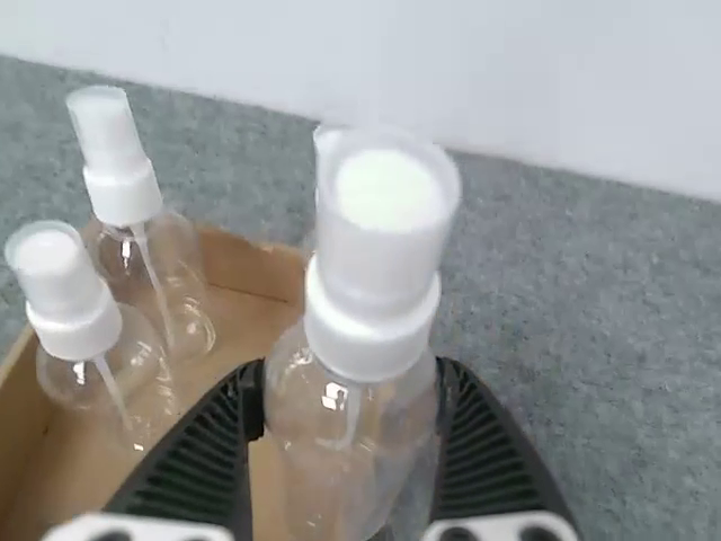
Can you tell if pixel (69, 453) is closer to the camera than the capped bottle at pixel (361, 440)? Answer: no
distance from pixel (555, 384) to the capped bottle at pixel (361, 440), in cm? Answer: Roughly 21.4 cm.
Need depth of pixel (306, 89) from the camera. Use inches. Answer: 16.0 in from the camera.
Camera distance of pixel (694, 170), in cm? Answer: It's 41.4 cm away.
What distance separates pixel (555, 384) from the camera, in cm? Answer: Roughly 29.9 cm from the viewpoint.
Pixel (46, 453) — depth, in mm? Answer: Somewhere near 240 mm.
